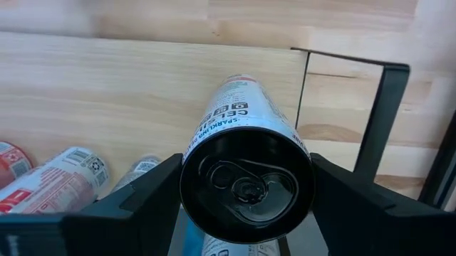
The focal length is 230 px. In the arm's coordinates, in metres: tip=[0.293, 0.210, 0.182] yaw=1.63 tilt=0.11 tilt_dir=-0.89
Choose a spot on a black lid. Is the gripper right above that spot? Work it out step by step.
Black lid: pixel (245, 186)
Spot straight below the gripper: (247, 167)
Offset right in the picture ≈ -0.001 m
Offset up in the picture ≈ 0.004 m
Picture right, in the arm's axes = (cos(yaw), sin(yaw)) = (cos(1.63), sin(1.63)) = (-0.059, 0.998)
Picture up, in the arm's axes = (-sin(yaw), cos(yaw)) = (-0.998, -0.059)
Move = offset right × picture right + offset up × picture up = -0.001 × (-0.059, 0.998) + 0.004 × (-0.998, -0.059) = (-0.004, -0.001) m
New position = tip + move = (0.293, 0.210) + (-0.004, -0.001) = (0.289, 0.209) m
Distance to move = √((-0.004)² + (-0.001)²) = 0.004 m
Lined up (within 0.02 m)? 0.004 < 0.02, so yes
